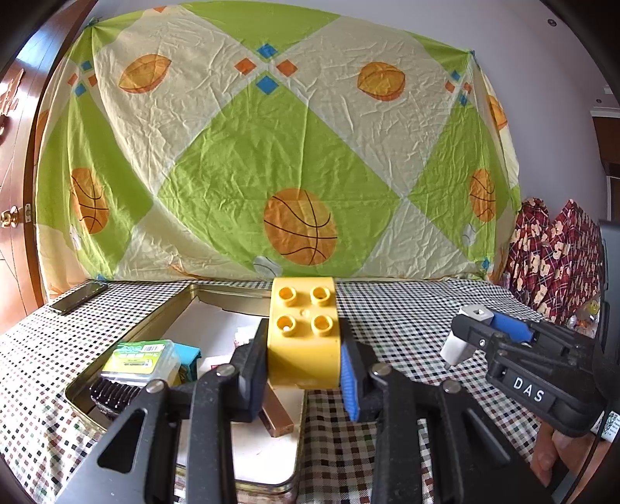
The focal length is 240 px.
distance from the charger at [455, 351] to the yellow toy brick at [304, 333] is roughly 5.5 in
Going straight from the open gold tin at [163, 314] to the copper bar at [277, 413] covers 8.3 in.
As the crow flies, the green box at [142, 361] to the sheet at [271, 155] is 16.2 in.
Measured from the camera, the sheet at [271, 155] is 16.9 in away.
